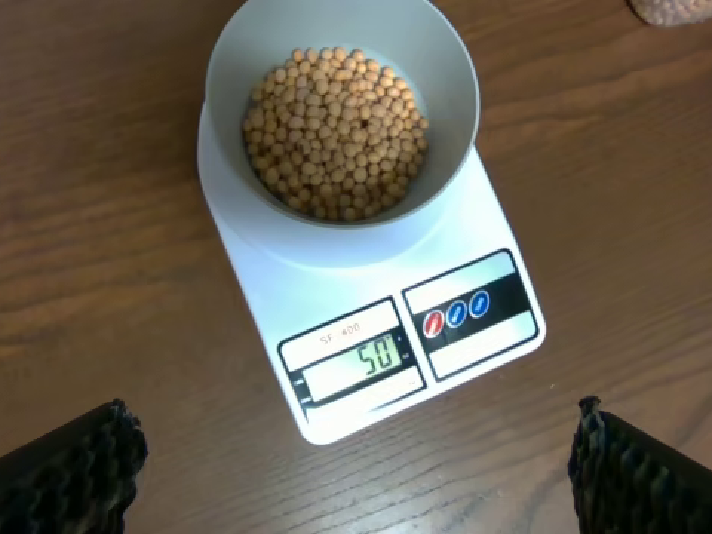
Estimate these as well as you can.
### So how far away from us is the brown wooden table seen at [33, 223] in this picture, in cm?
27 cm

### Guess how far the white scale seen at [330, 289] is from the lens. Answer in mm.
259 mm

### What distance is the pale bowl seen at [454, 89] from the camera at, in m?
0.23 m

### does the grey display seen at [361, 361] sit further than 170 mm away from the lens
yes

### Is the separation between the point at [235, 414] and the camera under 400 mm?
yes

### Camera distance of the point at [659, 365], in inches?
12 in

